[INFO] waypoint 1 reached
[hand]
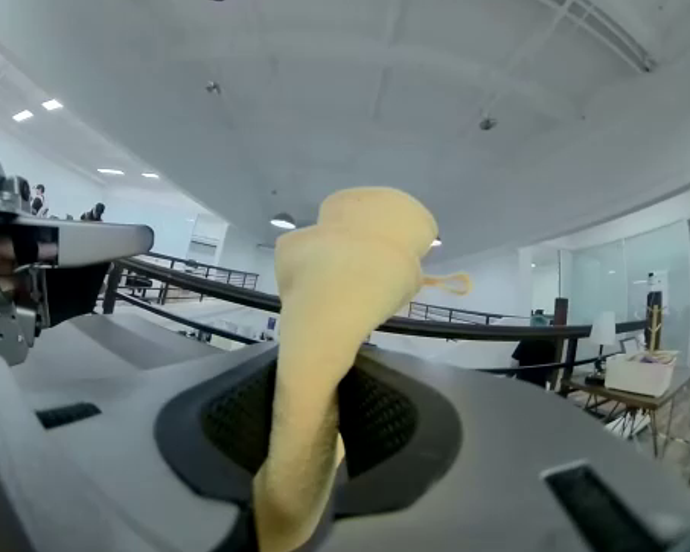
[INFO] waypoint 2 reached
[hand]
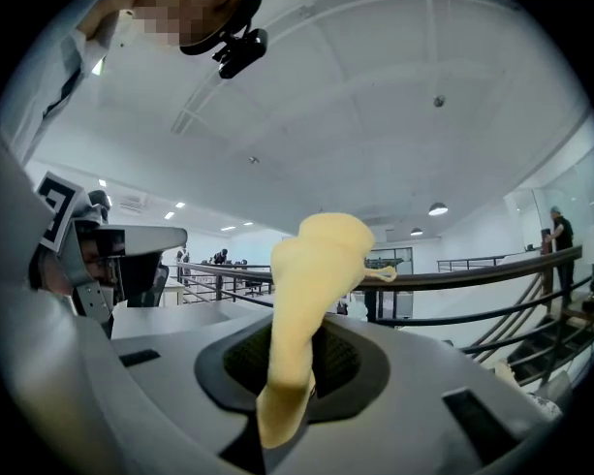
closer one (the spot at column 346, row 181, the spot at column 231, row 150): the spot at column 231, row 150
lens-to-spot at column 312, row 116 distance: 215 cm
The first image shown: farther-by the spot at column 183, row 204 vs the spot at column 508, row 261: 113 cm
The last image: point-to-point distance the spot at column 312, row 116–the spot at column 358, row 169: 183 cm
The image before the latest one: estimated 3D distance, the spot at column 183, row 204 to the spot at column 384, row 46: 613 cm
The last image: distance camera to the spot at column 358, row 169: 340 cm
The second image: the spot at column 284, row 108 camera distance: 197 cm
